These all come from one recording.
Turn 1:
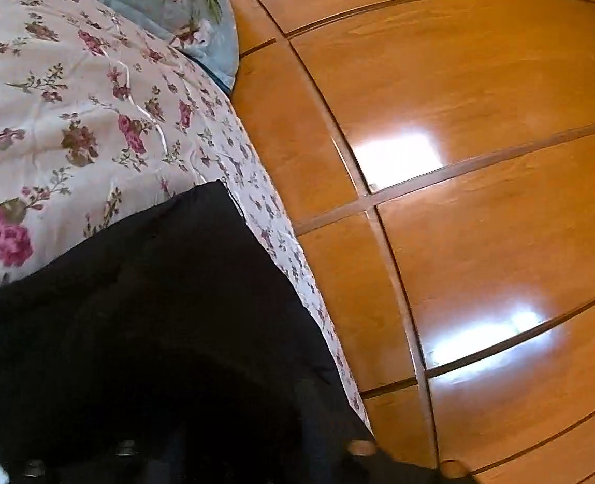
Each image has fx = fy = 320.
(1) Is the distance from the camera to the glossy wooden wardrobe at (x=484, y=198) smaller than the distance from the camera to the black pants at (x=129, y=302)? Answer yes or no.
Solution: No
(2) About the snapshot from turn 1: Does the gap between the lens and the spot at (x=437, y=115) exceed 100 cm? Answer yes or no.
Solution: No
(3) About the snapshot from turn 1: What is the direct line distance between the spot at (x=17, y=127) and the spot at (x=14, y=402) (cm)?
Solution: 11.4 cm
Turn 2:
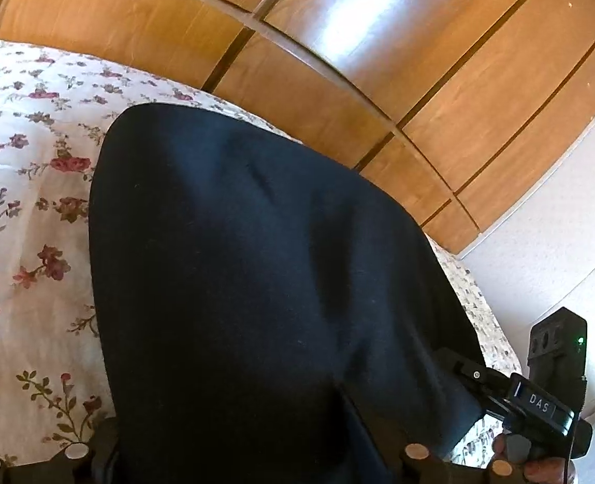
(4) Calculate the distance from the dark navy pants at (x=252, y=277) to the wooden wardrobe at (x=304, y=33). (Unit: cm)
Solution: 49.8 cm
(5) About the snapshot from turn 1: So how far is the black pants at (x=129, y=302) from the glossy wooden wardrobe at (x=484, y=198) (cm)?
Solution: 64.7 cm
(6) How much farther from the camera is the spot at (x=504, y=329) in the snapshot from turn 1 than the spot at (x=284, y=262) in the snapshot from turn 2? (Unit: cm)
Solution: 43.0 cm
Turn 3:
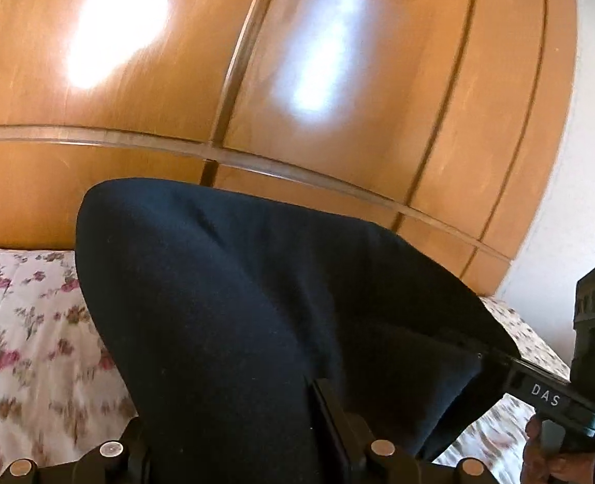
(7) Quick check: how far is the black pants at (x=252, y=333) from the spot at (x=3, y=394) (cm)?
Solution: 20.7 cm
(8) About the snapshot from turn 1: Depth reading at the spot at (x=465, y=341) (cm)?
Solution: 60.0 cm
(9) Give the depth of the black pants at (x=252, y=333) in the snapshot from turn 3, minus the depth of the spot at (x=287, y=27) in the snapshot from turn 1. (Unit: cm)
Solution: -45.7 cm
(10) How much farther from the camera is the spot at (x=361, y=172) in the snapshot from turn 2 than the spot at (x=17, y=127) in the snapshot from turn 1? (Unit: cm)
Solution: 64.7 cm
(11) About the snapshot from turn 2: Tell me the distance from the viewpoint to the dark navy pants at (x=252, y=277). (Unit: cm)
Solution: 13.1 cm
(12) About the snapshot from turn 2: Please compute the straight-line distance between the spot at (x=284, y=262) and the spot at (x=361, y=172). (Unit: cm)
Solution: 63.6 cm
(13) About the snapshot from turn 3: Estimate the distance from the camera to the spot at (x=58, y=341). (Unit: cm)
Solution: 20.5 cm
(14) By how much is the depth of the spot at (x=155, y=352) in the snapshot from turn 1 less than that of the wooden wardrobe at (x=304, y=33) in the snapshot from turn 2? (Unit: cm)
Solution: 36.9 cm
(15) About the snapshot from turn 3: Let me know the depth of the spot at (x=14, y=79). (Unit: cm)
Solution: 23.2 cm
